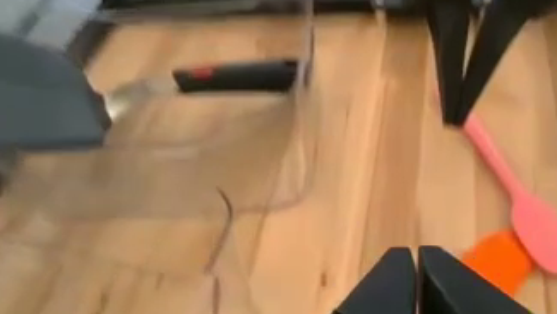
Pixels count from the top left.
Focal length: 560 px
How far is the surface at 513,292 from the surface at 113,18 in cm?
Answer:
approximately 53.0 cm
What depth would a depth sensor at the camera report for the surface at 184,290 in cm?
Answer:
approximately 40.0 cm
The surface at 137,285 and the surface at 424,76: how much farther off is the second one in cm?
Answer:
approximately 8.9 cm
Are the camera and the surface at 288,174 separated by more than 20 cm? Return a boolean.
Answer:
true
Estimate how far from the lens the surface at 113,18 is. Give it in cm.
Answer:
approximately 66.9 cm
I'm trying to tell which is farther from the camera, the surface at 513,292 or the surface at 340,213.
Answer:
the surface at 340,213
